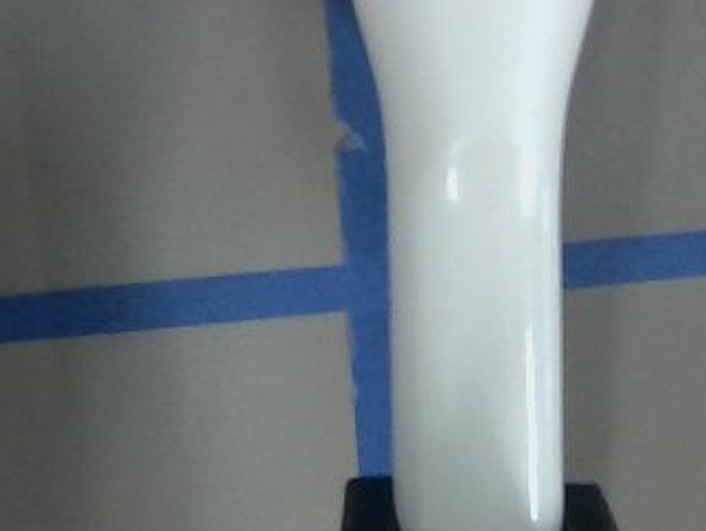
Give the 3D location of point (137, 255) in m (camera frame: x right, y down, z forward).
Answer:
(-0.041, -0.002, 0.196)

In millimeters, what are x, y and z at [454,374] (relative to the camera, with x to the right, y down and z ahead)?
(14, 15, 136)

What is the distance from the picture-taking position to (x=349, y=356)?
0.207m

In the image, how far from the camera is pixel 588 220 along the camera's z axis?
0.661 feet

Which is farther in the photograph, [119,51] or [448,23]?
[119,51]

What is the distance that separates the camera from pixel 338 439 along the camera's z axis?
0.212 m

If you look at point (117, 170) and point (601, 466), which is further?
point (601, 466)

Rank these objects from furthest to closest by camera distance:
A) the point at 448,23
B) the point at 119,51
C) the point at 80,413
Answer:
the point at 80,413 → the point at 119,51 → the point at 448,23

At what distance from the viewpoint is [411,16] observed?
136 mm

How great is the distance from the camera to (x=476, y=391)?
0.136m

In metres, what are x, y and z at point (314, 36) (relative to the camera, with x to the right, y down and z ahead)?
(-0.007, -0.041, 0.186)

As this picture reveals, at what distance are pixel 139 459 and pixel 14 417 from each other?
1.01 inches

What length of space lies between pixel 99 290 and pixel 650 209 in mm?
108

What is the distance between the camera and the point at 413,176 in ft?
0.455

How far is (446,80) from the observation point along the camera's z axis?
13.5 centimetres

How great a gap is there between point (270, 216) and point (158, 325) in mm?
31

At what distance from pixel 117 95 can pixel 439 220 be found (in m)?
0.077

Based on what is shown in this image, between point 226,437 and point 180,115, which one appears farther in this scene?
point 226,437

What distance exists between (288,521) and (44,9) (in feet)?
0.366

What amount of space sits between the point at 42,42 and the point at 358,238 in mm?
66

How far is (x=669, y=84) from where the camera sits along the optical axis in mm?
194

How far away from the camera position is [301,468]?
21.3 centimetres

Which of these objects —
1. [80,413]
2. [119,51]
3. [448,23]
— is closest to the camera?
[448,23]
